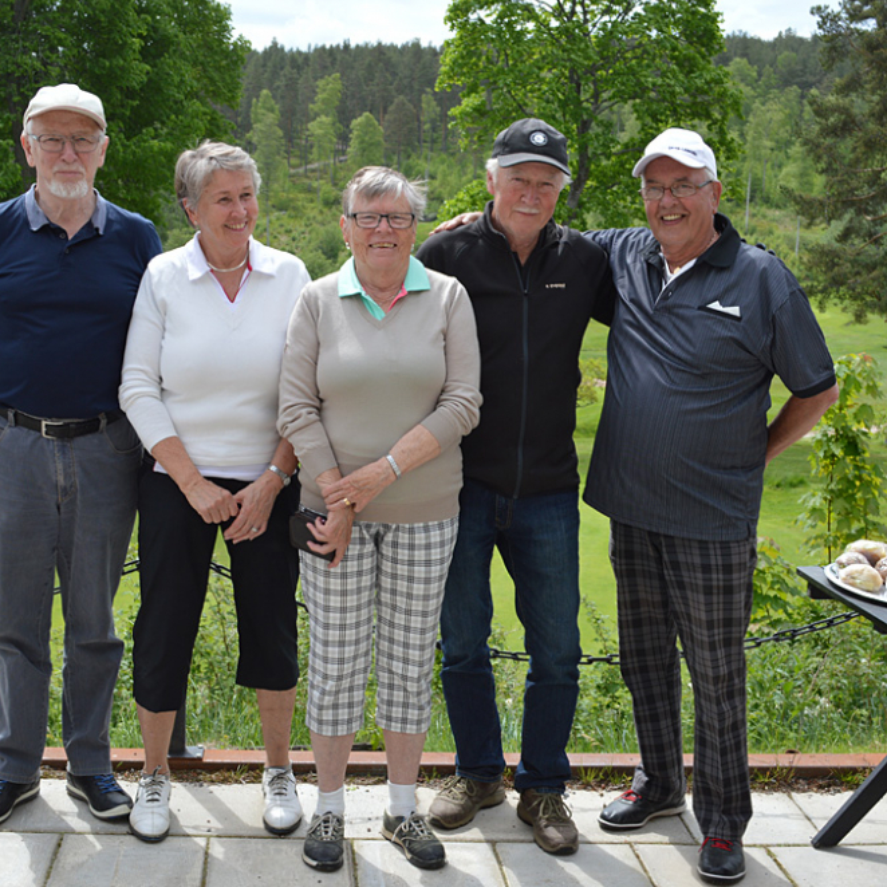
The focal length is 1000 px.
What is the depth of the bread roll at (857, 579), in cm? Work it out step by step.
Edge pixels: (838, 570), (882, 582)
Actual size: about 15.0 cm
Apparent size = sqrt((882 - 838)^2 + (582 - 570)^2) = 46 px
Depth = focal length * actual size / apparent size = 1000 * 15.0 / 46 = 326.1 cm
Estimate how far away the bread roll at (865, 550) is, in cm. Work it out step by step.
Edge pixels: (853, 541), (884, 557)
Actual size: about 12.1 cm
Apparent size = sqrt((884 - 853)^2 + (557 - 541)^2) = 35 px
Depth = focal length * actual size / apparent size = 1000 * 12.1 / 35 = 345.7 cm
